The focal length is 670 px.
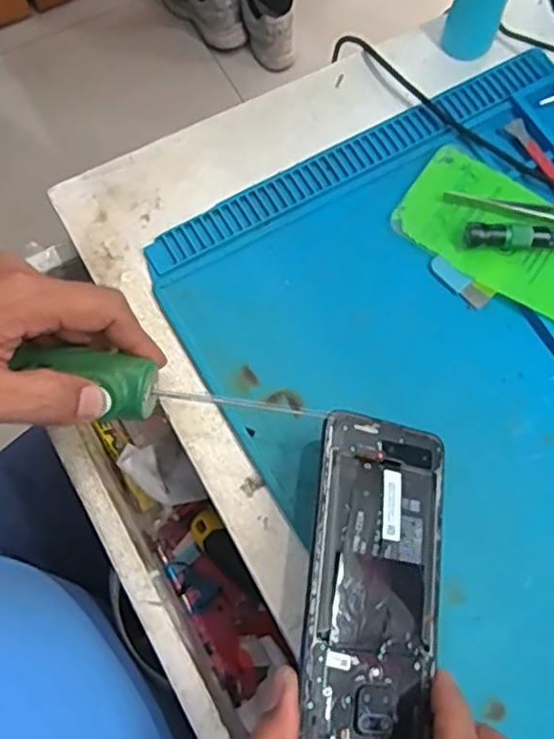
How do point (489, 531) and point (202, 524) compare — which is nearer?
point (489, 531)

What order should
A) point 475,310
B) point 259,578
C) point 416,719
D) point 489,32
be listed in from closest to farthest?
point 416,719 < point 259,578 < point 475,310 < point 489,32

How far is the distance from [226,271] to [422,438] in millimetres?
153

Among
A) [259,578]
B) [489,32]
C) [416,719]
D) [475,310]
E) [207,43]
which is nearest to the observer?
[416,719]

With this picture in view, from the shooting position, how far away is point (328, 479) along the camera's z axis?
1.083 ft

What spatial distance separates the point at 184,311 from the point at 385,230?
0.135 metres

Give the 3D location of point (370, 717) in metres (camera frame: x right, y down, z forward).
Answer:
(0.043, 0.159, 0.300)

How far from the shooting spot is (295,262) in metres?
0.408

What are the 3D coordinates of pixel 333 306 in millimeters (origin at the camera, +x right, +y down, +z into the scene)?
(35, -38, 402)

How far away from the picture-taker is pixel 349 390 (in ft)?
1.269

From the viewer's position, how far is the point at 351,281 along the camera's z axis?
1.336 feet

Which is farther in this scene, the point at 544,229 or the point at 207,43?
the point at 207,43

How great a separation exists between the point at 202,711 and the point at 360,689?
0.312 feet

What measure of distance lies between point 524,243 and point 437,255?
5.1 centimetres

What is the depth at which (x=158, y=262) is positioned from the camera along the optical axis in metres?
0.408

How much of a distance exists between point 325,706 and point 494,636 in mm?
102

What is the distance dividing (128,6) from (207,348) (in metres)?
1.319

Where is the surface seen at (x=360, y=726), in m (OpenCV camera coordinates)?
(0.038, 0.162, 0.298)

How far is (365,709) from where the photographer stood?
30.0 centimetres

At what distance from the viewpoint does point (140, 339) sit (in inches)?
13.44

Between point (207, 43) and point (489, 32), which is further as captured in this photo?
point (207, 43)

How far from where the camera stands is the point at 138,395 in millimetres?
337

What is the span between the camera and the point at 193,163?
1.420ft
